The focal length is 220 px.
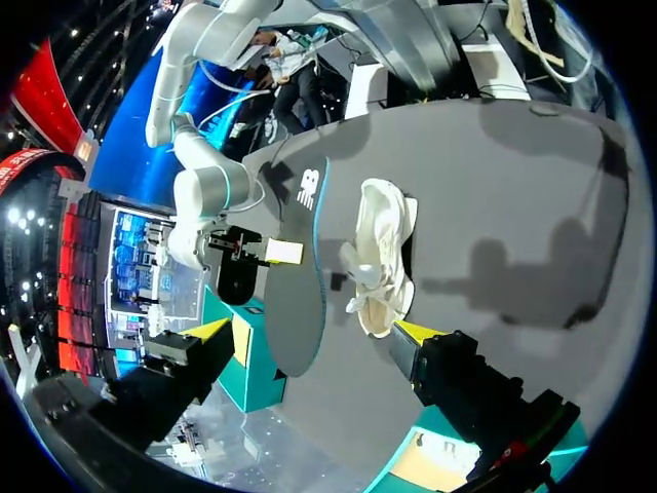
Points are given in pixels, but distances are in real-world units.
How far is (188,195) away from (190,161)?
0.17 m

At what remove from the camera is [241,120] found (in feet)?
10.57

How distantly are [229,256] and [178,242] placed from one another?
0.17m

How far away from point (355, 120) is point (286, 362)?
60.8 centimetres

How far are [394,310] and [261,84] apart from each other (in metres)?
4.17

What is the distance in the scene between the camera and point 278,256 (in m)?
0.24

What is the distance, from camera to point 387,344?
0.39m

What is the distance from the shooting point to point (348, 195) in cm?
52.5

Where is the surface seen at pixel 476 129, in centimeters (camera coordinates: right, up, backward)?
(32.7, 24.3, -31.9)

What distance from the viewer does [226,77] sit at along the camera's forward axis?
1.92 metres

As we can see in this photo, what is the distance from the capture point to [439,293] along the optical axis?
1.136 ft

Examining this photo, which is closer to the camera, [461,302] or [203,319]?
[461,302]

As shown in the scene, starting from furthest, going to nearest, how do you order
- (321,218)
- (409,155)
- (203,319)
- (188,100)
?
(188,100), (203,319), (321,218), (409,155)

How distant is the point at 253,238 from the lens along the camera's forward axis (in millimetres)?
287

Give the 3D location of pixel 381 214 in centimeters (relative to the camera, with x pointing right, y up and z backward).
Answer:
(11.9, 6.3, -41.6)

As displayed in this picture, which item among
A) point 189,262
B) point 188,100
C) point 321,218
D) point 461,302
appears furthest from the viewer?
point 188,100

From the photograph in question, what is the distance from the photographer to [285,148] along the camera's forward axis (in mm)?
755

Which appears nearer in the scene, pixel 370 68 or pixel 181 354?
pixel 181 354

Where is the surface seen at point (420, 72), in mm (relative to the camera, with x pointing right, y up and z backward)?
(352, 614, -524)

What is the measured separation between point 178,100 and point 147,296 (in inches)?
222.32

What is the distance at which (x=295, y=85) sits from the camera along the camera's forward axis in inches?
58.54

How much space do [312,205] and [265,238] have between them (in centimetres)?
6.5
